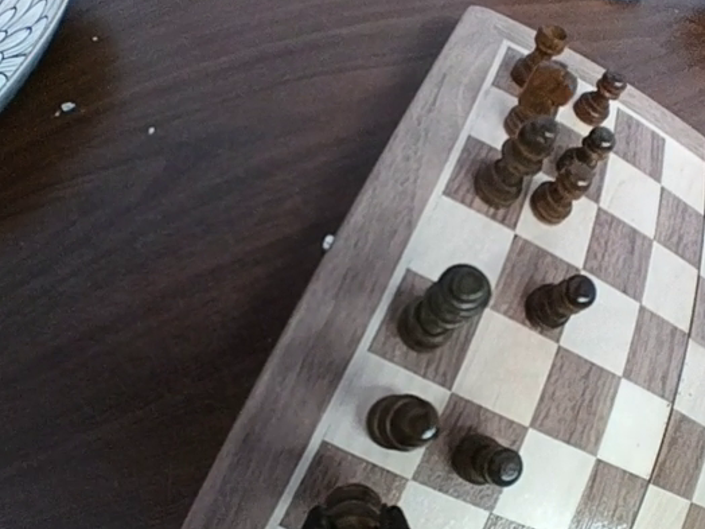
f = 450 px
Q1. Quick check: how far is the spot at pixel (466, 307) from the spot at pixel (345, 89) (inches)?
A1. They're about 5 inches apart.

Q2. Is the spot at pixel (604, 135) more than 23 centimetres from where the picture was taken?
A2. No.

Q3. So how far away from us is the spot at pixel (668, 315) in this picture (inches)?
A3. 6 inches or so.

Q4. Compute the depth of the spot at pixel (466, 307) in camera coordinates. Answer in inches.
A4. Approximately 4 inches.

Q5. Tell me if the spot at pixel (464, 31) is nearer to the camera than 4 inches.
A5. No.

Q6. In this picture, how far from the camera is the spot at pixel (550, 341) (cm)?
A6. Its depth is about 14 centimetres.

